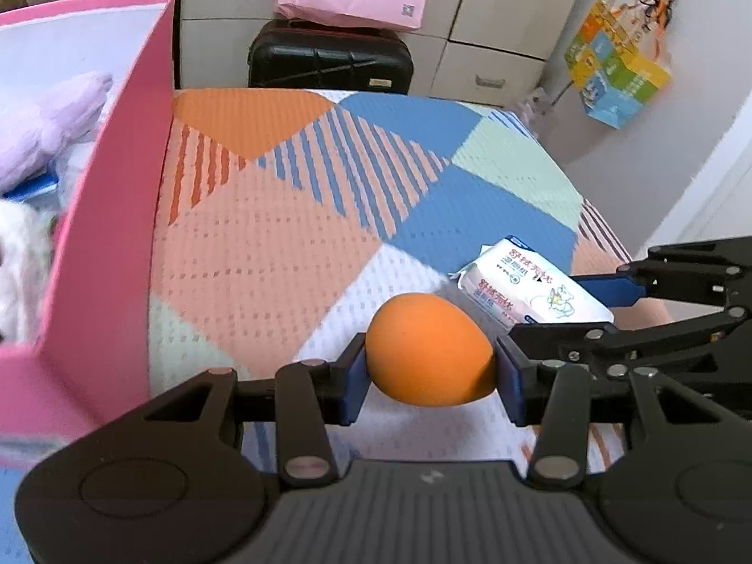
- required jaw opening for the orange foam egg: 1.6 inches
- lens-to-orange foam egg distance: 5.1 inches
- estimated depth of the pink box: 3.1 inches
